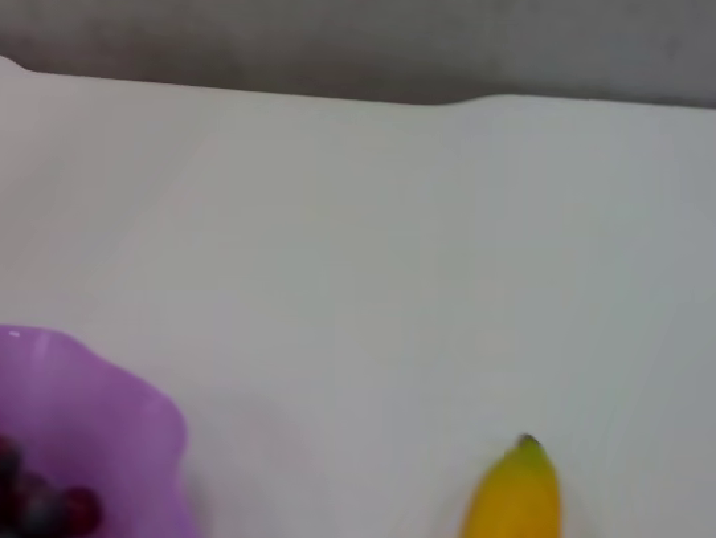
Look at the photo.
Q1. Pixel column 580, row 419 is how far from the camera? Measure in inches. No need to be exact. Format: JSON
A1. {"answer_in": 15}

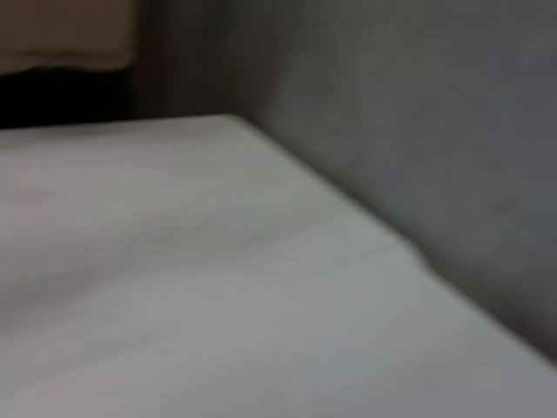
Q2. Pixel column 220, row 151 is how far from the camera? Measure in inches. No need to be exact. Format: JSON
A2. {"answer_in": 32}

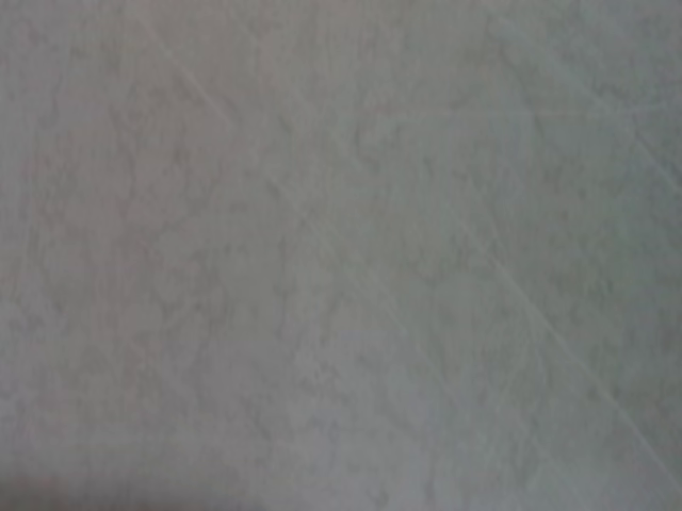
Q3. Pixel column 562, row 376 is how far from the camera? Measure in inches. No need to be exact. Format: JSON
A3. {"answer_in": 22}

